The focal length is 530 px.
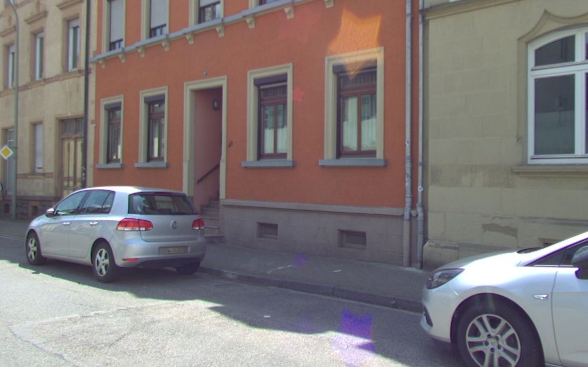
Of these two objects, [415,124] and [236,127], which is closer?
[415,124]

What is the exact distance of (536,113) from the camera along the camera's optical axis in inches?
308

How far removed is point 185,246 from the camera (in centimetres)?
840

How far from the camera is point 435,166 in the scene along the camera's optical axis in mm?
8625

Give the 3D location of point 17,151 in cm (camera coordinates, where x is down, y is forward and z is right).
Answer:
(-118, 2021, -1049)

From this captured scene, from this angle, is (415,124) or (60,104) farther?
(60,104)

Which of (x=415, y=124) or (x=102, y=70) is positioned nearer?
(x=415, y=124)

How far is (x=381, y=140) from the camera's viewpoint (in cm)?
954

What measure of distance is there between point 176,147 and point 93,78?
201 inches

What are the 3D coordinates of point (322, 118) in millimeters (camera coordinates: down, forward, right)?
(-1248, 10496, 560)

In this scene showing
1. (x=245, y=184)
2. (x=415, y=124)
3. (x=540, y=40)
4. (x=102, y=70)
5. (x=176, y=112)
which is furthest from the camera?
(x=102, y=70)

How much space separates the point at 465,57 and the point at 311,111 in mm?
3371

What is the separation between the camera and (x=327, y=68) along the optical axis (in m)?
10.4

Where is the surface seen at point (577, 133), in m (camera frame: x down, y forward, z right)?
(-0.68, 7.49, 3.99)

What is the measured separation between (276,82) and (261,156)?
1636 mm

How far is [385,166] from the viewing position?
31.3 ft

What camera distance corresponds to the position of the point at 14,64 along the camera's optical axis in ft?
71.6

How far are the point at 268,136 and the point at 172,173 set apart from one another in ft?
10.4

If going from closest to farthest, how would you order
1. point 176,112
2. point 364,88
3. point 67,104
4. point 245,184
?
point 364,88
point 245,184
point 176,112
point 67,104

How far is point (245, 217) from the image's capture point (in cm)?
1191

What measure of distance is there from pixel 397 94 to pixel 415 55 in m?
0.71

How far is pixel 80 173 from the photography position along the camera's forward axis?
1772 centimetres

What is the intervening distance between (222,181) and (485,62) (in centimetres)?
803
